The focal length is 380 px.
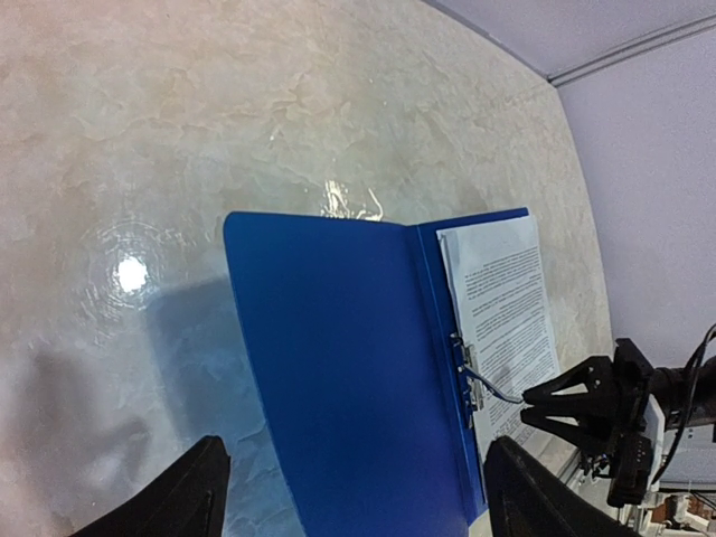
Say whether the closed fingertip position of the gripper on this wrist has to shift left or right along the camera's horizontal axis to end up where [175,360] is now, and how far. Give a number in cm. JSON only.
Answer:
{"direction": "left", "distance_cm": 10.2}

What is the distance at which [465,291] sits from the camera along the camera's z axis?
0.357 m

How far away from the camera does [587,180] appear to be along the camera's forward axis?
75.3 cm

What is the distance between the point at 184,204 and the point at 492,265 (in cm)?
31.4

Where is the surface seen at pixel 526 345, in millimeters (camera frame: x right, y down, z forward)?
(206, 99, 421)

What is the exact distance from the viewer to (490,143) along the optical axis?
459mm

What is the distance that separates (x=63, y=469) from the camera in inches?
5.55

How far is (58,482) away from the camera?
0.137 metres

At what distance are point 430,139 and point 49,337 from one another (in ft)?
1.195

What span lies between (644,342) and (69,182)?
3.196ft

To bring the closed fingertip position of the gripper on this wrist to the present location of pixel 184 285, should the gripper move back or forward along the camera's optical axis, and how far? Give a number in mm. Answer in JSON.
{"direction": "forward", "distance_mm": 113}

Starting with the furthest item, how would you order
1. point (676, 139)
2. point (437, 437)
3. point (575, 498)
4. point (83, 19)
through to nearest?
point (676, 139) > point (437, 437) > point (83, 19) > point (575, 498)

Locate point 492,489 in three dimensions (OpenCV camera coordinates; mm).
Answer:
(37, 61, 86)

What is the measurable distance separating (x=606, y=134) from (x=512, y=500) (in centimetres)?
89.5

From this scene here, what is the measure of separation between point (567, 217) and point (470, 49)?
33.5 centimetres

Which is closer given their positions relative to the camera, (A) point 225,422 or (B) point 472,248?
(A) point 225,422

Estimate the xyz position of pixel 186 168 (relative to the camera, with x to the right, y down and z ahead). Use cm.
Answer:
(-10.5, -5.9, 21.6)

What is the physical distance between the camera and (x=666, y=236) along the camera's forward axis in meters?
0.622

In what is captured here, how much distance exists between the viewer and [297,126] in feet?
0.897

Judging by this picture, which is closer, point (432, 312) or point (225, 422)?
point (225, 422)

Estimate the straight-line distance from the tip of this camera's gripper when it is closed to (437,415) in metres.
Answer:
0.247

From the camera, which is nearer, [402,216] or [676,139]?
[402,216]

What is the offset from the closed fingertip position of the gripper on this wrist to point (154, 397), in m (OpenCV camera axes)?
(-0.112, 0.022, 0.091)

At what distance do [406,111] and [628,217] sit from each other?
2.106 feet

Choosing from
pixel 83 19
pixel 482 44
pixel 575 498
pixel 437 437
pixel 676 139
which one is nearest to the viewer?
pixel 575 498

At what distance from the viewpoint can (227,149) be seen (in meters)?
0.235

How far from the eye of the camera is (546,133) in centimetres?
61.4
